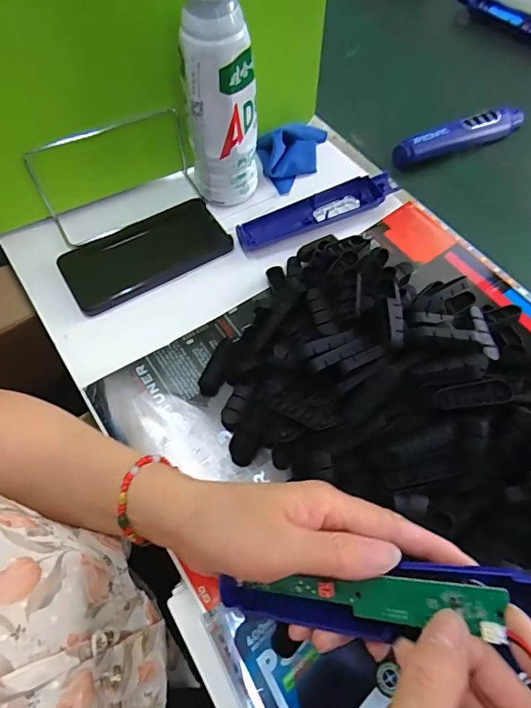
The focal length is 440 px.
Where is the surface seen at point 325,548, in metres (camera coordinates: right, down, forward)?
(0.029, 0.093, 0.210)

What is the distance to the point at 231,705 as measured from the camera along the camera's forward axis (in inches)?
10.14

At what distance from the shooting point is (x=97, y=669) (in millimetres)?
212

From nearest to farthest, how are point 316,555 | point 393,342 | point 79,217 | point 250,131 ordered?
point 316,555, point 393,342, point 250,131, point 79,217

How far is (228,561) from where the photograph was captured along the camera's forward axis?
22.1 cm

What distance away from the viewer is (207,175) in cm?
43.9

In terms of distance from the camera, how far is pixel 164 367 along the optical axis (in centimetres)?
37.5

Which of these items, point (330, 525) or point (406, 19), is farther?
point (406, 19)

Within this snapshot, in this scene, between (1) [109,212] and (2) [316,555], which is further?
(1) [109,212]

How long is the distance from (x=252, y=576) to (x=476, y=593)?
0.101 m

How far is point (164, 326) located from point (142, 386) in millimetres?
63

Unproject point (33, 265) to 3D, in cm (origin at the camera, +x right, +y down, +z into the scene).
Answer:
(-22.5, -8.6, 42.6)

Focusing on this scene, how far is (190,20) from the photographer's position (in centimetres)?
32.7

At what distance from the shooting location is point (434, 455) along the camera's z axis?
0.924 feet

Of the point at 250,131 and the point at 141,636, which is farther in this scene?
the point at 250,131

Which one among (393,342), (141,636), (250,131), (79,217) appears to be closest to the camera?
(141,636)

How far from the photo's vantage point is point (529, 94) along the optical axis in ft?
2.000

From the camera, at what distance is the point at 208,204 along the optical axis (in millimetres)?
466

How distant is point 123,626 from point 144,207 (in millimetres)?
366

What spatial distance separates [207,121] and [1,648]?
1.278ft

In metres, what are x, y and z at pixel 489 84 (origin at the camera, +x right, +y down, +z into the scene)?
(0.307, -0.370, 0.610)

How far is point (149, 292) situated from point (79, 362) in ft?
0.304

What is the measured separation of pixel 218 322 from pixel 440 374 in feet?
0.645
